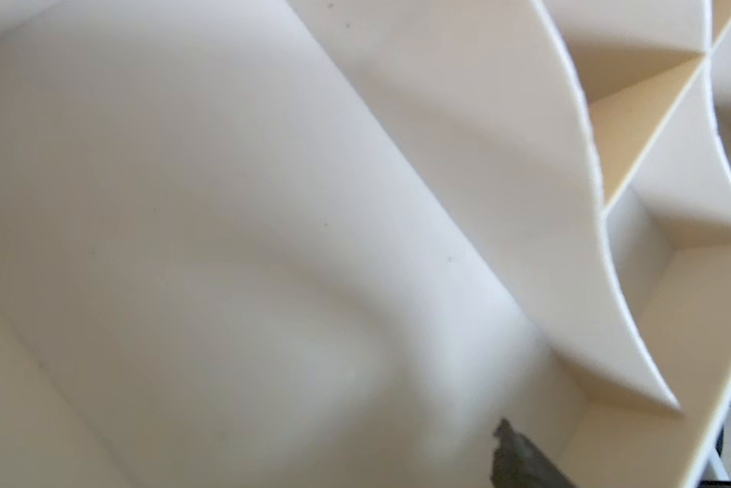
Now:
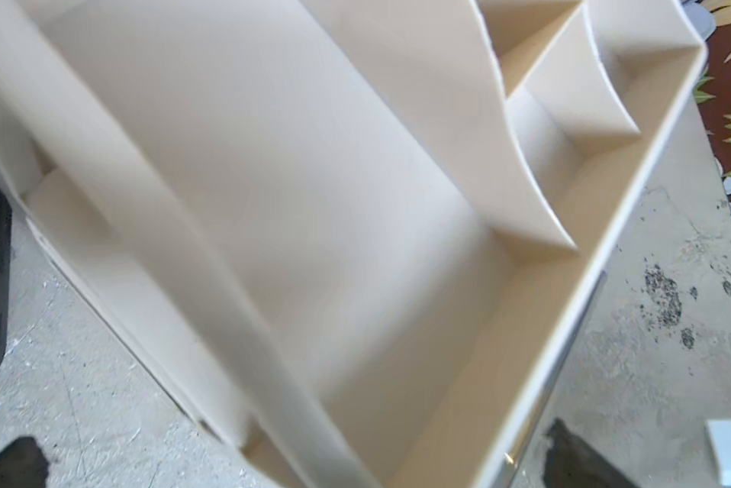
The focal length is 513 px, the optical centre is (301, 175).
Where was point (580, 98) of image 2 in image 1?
[683, 178]
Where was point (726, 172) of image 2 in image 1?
out of view
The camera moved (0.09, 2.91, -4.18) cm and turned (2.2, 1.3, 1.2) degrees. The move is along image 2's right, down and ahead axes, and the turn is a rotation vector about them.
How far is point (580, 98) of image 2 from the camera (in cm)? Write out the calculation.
Match in image 1: (683, 178)
Lens distortion: small
Corrected for the turn = (683, 178) rotated by (-2.2, -1.3, -1.2) degrees = (666, 190)
Parallax in y = 190 - 98 = 92 px
Pixels from centre = 190 - 175 = 15 px
Depth = (focal length · move down - pixels from centre · move ahead) / parallax = (513 · 2.91 - 15 · (-4.18)) / 92 = (1492.83 - (-62.7)) / 92 = 1555.53 / 92 = 16.9 cm
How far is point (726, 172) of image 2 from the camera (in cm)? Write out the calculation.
Match in image 1: out of view, so can't triangulate
Depth ≈ 67.3 cm
